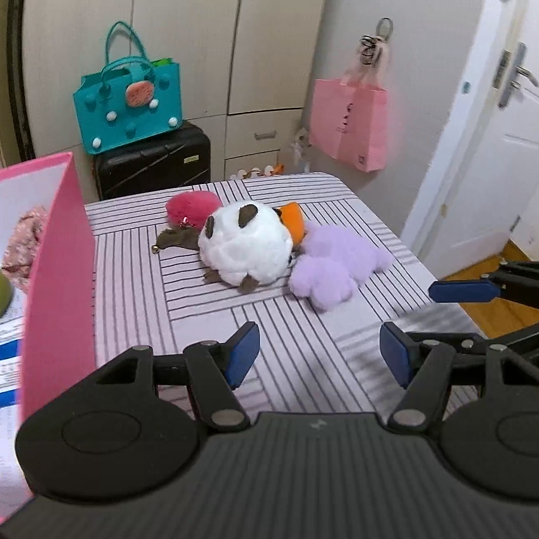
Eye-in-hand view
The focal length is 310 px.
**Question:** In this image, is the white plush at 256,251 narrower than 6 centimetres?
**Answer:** Nope.

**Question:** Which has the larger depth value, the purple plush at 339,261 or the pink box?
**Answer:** The purple plush.

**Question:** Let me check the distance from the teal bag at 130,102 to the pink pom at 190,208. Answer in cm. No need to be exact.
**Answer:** ~55 centimetres.

